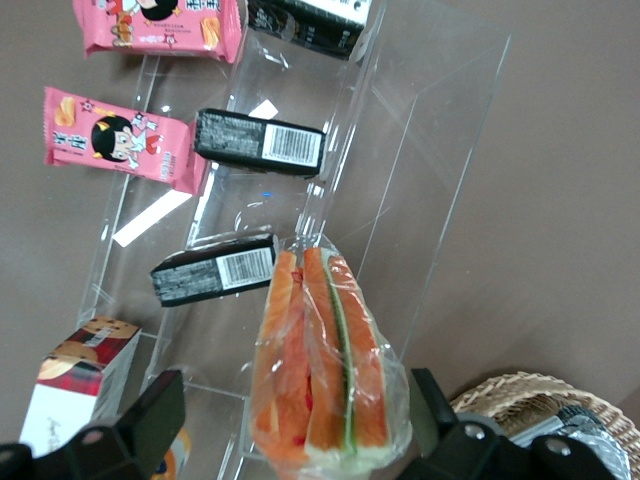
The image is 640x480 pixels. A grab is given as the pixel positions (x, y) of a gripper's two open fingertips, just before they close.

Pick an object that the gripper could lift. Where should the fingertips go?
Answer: [[258, 187], [270, 107]]

